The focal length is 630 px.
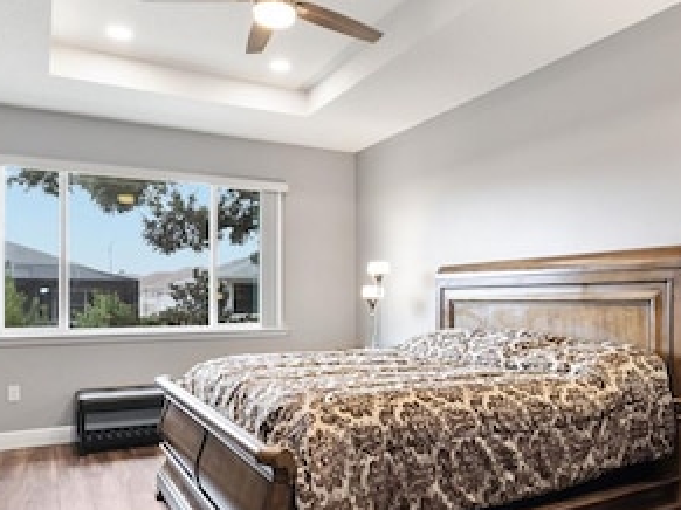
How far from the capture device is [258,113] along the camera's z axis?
514 cm

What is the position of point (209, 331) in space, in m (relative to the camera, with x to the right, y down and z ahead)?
(-1.15, 0.70, 5.60)

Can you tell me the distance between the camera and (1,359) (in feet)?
15.9

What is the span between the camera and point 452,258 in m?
4.96

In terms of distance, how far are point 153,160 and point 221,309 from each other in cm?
143

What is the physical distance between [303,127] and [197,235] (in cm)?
136

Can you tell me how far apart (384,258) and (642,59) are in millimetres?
3001

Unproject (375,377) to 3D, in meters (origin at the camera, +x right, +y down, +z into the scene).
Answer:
(0.17, 0.59, 2.92)

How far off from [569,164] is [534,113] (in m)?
0.51

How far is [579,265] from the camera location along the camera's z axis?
363 cm

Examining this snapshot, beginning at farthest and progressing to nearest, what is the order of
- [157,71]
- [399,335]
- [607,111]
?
1. [399,335]
2. [157,71]
3. [607,111]

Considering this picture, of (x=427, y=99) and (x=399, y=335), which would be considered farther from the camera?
(x=399, y=335)

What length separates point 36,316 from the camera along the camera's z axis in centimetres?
510

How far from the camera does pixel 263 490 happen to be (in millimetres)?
2082

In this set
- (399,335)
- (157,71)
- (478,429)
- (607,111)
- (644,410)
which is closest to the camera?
(478,429)

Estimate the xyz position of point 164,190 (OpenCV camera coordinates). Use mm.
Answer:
(-1515, -536, 5653)

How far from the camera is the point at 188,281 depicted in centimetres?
573

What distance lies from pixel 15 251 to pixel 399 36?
11.1 ft

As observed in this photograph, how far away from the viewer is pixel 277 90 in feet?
16.9

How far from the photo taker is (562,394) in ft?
8.53

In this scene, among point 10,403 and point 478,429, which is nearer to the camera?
point 478,429

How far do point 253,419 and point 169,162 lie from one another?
3.66 m
